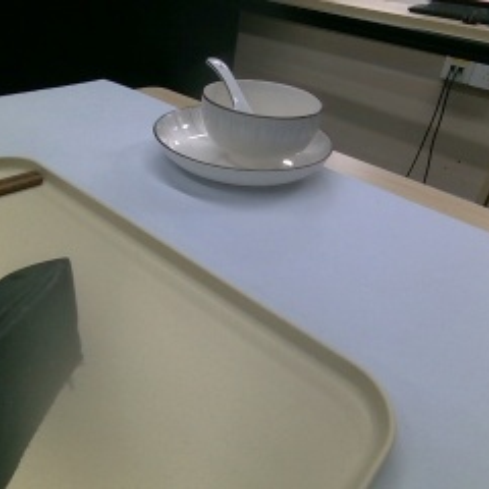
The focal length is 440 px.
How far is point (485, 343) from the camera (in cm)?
27.0
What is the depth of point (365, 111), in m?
1.696
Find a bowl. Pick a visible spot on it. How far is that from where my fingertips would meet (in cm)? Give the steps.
Where the fingertips would meet: pixel (284, 269), depth ~ 11.2 cm
Bowl: pixel (263, 135), depth ~ 38.1 cm
Ahead = object depth - fingertip depth = 38.1 - 11.2 = 26.9 cm
Right of the fingertips ~ 0.3 cm
Down from the fingertips ~ -10.0 cm
Straight-line distance = sqrt(ahead**2 + right**2 + down**2) = sqrt(26.9**2 + 0.3**2 + (-10.0)**2) = 28.7 cm
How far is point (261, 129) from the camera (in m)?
0.376
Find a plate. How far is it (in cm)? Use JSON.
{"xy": [192, 139], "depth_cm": 46.7}
